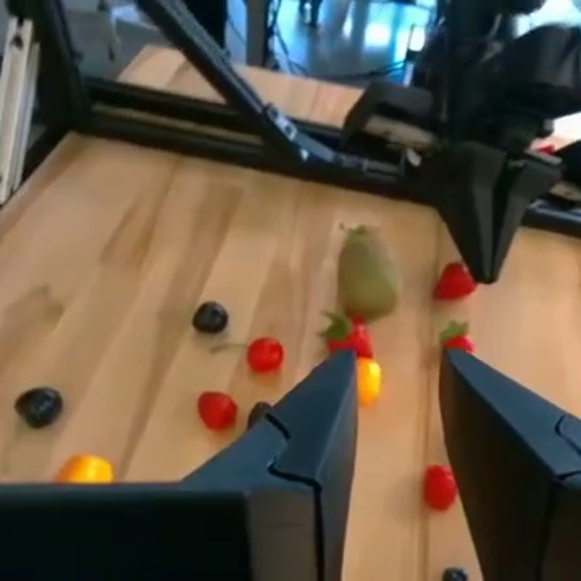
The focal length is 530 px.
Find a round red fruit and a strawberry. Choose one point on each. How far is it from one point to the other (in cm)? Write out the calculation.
Round red fruit: at (438, 483), depth ≈ 33.1 cm
Strawberry: at (346, 333), depth ≈ 38.4 cm
Offset across the image ≈ 10.8 cm
Depth offset = 38.4 − 33.1 = 5.3 cm
Distance = √(offset across the image² + depth offset²) = √(10.8² + 5.3²) = 12.0 cm
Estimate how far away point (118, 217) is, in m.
0.449
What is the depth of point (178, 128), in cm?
51.8
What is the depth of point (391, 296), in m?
0.405
